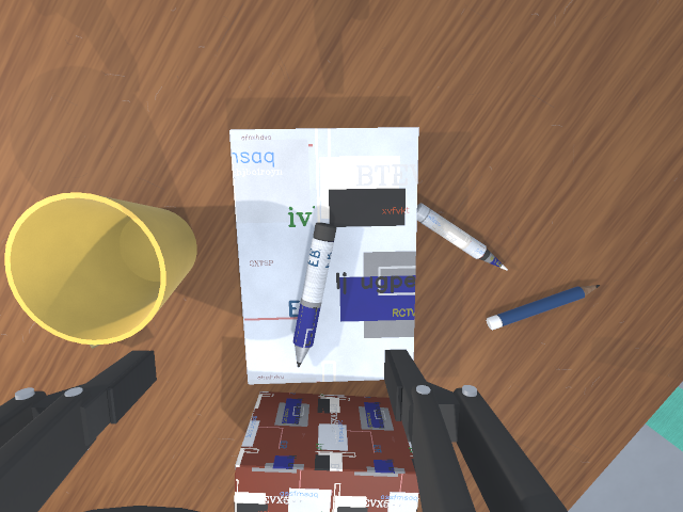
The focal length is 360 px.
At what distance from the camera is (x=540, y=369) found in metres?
0.322

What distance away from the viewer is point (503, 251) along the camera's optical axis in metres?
0.300

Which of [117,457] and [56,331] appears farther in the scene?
[117,457]

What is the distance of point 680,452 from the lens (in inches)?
54.74

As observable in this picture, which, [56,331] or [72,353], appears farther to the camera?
[72,353]

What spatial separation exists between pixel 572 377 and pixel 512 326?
7.7 cm

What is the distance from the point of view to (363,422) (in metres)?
0.284

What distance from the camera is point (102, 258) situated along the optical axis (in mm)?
268

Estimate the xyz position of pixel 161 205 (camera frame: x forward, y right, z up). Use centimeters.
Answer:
(28.4, -14.2, 4.0)

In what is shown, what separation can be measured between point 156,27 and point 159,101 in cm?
5.1

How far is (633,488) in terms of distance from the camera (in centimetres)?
141.4

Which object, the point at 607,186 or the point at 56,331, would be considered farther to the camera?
the point at 607,186

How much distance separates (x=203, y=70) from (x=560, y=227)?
0.308 meters

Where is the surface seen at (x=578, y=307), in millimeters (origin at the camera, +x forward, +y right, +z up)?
(312, 207, -45)

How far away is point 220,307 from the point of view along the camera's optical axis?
30.1cm

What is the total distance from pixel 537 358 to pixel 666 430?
1.297m

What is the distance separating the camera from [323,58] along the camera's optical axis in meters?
0.267
